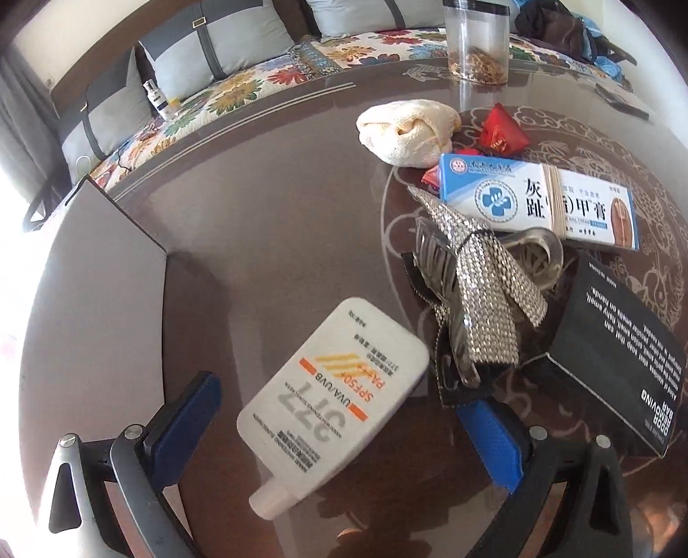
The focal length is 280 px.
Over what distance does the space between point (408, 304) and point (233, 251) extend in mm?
135

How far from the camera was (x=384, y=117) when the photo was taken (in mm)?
162

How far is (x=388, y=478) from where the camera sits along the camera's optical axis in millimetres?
106

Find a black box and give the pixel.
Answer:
(618,364)

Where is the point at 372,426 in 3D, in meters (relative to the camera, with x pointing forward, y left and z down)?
(0.104, -0.012, 0.062)

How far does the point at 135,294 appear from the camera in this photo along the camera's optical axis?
0.469 ft

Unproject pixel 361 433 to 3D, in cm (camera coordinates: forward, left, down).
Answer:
(10.4, -0.8, 6.6)

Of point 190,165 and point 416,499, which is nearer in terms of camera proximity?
point 416,499

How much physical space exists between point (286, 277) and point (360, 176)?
0.099 m

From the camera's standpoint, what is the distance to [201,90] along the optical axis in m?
0.729

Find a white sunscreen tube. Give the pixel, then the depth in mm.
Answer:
(332, 400), 116 mm

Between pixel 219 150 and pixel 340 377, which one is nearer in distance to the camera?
pixel 340 377

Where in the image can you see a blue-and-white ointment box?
(538,199)

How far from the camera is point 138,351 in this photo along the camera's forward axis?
132mm

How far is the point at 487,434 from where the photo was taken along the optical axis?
0.072 metres

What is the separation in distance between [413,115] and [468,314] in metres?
0.139

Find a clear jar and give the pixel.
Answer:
[475, 39]

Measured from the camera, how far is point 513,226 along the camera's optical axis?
4.94 inches

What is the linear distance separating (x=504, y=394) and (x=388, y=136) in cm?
16.3

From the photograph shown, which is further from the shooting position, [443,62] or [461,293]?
[443,62]

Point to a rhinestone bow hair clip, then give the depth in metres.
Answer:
[475, 297], 0.084 metres

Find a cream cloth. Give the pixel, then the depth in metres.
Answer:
(408,132), 0.154 metres

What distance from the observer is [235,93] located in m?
0.607
